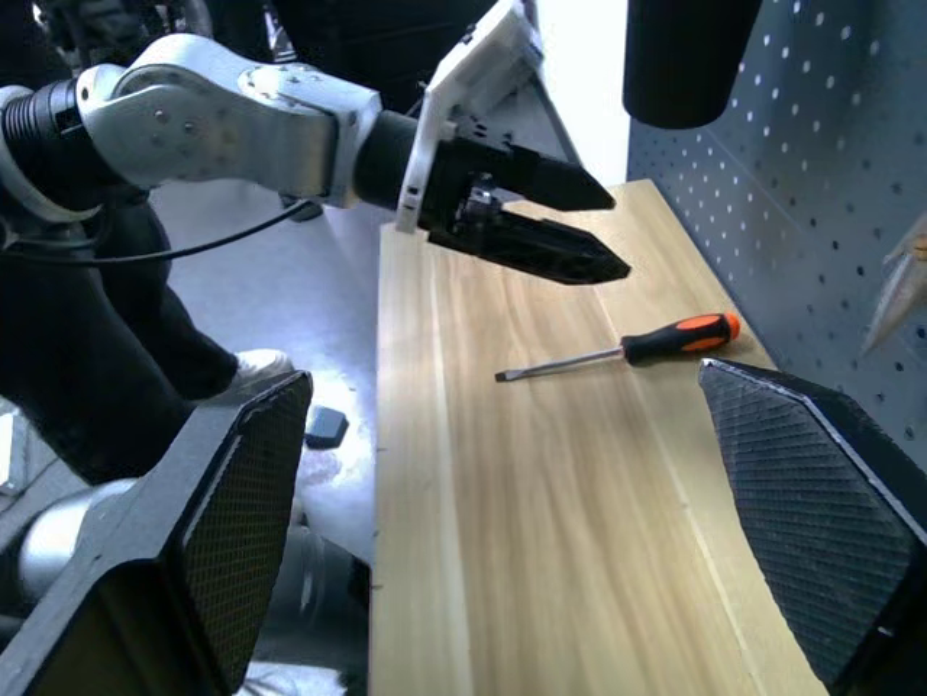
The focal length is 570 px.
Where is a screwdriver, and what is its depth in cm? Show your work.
Pixel: (697, 334)
Edge pixels: (496, 374), (739, 325)
Size in pixels = √((739 - 496)² + (374 - 325)²) = 248 px
Physical size ≈ 18.1 cm
Distance = focal length × physical size / size in pixels = 570 × 18.1 / 248 = 41.6 cm
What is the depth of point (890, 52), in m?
0.256
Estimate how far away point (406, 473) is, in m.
0.374
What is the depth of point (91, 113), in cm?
25.6
